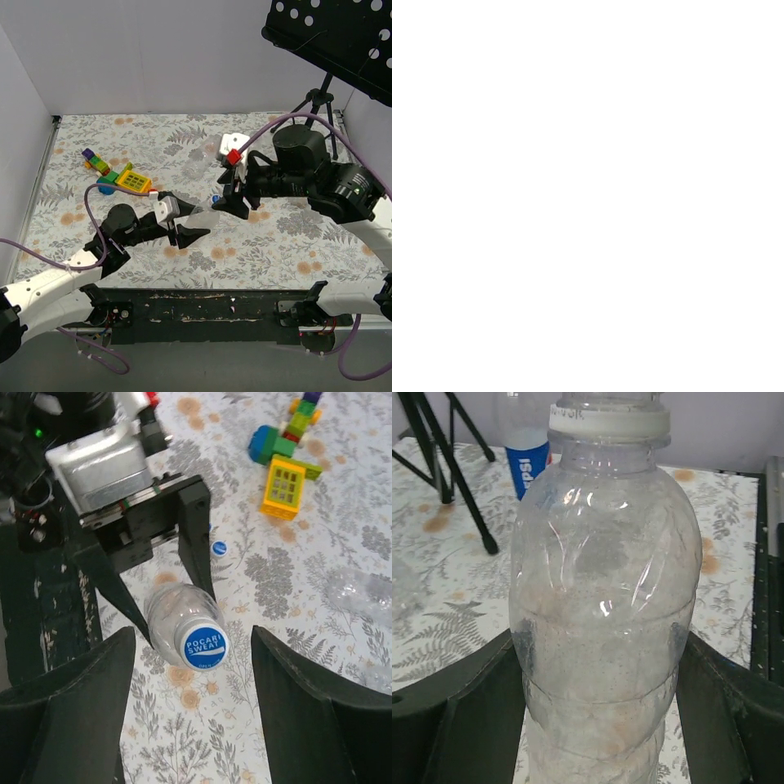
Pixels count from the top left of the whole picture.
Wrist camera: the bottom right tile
| the blue label at pixel (528,464) axial distance ahead of gripper | 12.5 inches |
| required lateral move for the blue label at pixel (528,464) | Left |
| claw tip to the bottle at pixel (604,594) distance | 2.2 inches |
